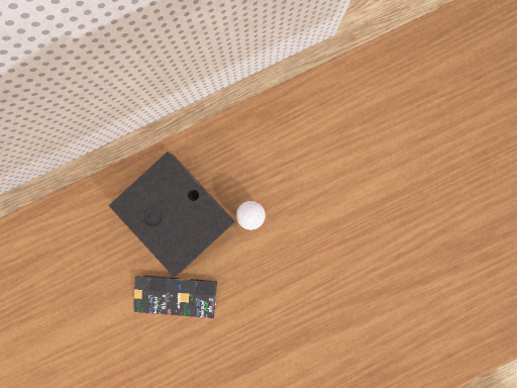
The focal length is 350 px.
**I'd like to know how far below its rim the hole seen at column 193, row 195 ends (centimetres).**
2.7 centimetres

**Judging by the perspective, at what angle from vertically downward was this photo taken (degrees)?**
1 deg

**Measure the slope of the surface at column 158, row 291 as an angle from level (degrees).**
8 deg

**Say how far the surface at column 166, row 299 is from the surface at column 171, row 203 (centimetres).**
14.2 centimetres

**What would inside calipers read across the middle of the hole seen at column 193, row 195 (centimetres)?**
1.5 centimetres

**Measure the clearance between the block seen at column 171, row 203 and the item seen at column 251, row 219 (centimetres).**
0.5 centimetres

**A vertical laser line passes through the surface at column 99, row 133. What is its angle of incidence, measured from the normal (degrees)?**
90 deg

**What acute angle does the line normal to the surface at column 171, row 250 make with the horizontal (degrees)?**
90 deg

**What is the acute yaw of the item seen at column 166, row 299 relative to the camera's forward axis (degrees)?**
85 deg

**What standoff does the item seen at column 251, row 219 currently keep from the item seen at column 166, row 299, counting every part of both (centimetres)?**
8.8 centimetres

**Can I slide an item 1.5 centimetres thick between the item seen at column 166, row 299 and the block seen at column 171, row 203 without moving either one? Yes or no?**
no

